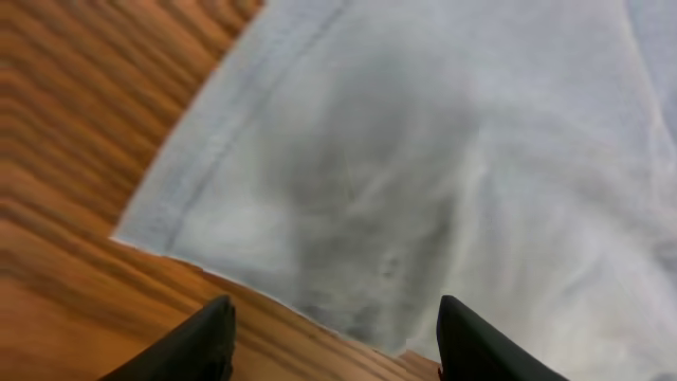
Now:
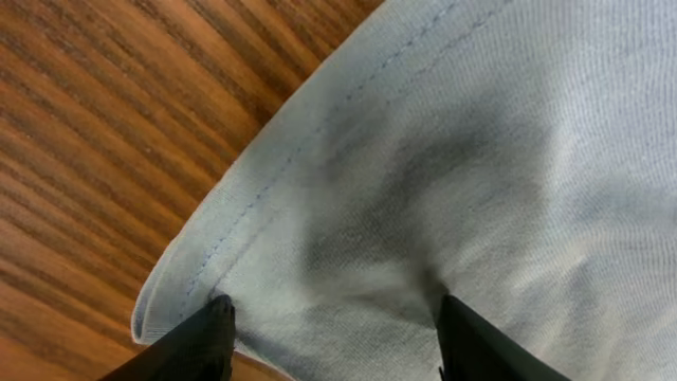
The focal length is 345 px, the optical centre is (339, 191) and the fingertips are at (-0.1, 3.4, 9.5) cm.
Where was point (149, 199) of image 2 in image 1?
[131, 132]
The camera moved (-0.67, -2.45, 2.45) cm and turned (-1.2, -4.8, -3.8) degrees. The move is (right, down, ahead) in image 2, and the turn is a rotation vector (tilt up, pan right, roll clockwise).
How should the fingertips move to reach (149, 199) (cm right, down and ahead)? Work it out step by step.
In image 1: (131, 132)
Lens distortion: small
With the camera's turn undone = (131, 132) rotated by (1.2, 4.8, 3.8) degrees = (172, 115)
Shift in y = 115 - 199 = -84 px
Pixels from centre = 115 - 191 = -76 px
Depth = (focal length * move down - pixels from centre * move ahead) / shift = (345 * (-2.45) - (-76) * 2.45) / (-84) = (-845.25 - (-186.2)) / (-84) = -659.05 / (-84) = 7.8 cm
Right of the camera = (x - centre x) * depth / focal length = (149 - 339) * 7.8 / 345 = -4.3 cm
Down from the camera = (y - centre y) * depth / focal length = (199 - 191) * 7.8 / 345 = 0.2 cm
From the fingertips = (right, down, depth) - fingertips = (-4.3, 0.2, 7.8) - (-0.1, 3.4, 9.5) = (-4.2, -3.2, -1.7) cm
Would the fingertips close on that exact spot? no
